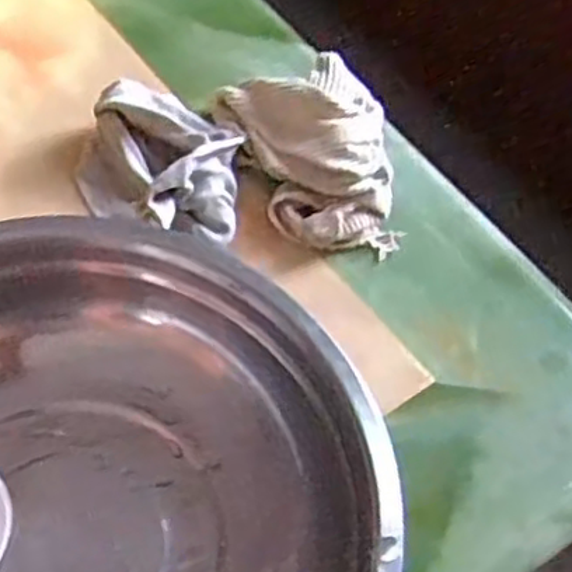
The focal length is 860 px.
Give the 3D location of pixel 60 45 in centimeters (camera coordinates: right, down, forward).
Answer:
(-14.0, -14.9, 53.9)

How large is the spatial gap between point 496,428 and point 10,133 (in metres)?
0.311

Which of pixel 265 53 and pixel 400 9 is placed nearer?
pixel 265 53

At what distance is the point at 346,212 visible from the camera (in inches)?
18.36

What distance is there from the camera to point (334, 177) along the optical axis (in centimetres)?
46.4

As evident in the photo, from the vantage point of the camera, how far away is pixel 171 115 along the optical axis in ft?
1.585

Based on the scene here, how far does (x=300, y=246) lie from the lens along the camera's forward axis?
471mm

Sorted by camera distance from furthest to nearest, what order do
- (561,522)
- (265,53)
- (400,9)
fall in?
(400,9)
(265,53)
(561,522)

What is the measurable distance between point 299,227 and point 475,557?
0.188 metres

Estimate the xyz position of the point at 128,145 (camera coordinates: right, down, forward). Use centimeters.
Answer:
(-8.7, -7.7, 47.5)

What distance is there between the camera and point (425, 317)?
471 millimetres

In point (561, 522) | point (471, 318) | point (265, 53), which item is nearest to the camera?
point (561, 522)

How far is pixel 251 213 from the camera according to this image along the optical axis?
0.477 meters

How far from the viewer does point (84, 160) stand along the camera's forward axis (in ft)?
1.589

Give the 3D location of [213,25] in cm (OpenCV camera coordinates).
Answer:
(-4.7, -16.3, 56.5)

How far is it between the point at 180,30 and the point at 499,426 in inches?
12.33

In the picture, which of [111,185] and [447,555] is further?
[111,185]

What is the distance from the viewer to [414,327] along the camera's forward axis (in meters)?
0.469

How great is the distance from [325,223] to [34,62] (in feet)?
0.703

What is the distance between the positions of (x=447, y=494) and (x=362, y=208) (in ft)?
0.510

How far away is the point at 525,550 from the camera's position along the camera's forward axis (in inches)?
16.08

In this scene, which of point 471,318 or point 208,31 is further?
point 208,31

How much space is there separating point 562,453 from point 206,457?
17.0 cm
